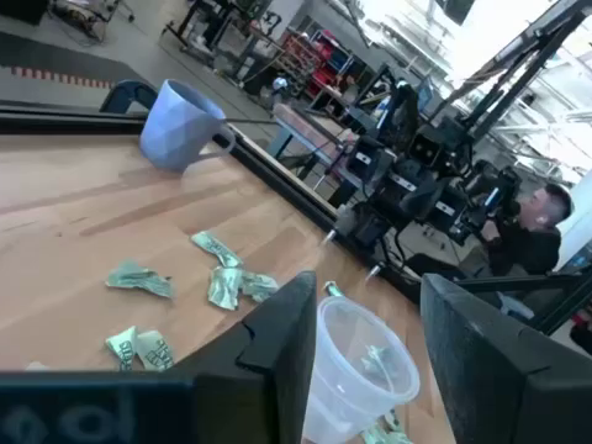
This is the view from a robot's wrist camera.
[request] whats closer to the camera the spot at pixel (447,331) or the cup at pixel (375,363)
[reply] spot at pixel (447,331)
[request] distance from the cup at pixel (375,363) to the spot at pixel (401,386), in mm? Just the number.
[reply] 46
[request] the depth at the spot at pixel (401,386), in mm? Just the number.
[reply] 328
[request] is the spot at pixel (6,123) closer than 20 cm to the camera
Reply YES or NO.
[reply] NO
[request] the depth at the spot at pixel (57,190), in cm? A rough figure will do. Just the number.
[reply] 40
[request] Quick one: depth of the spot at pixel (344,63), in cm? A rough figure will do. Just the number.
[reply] 457
